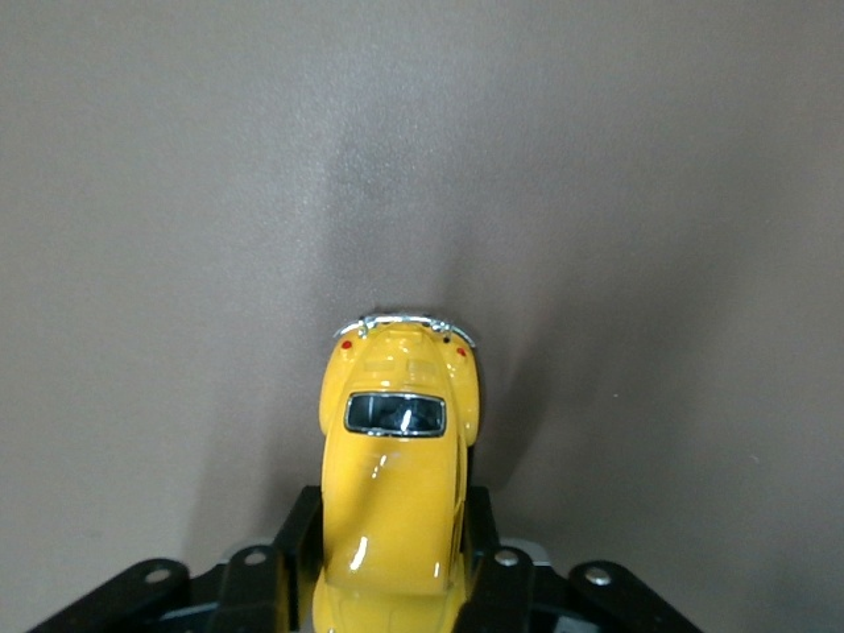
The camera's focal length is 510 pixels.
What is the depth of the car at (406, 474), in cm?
13.7
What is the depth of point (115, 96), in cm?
14.8
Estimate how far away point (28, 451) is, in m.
0.17
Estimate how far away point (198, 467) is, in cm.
16.5
